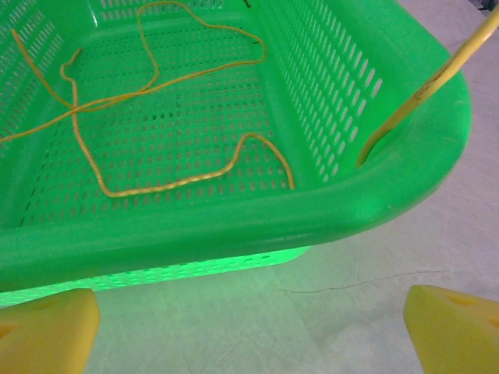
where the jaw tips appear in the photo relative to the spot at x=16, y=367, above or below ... above
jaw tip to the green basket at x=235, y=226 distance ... 1.3in
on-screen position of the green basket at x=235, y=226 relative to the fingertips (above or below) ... above
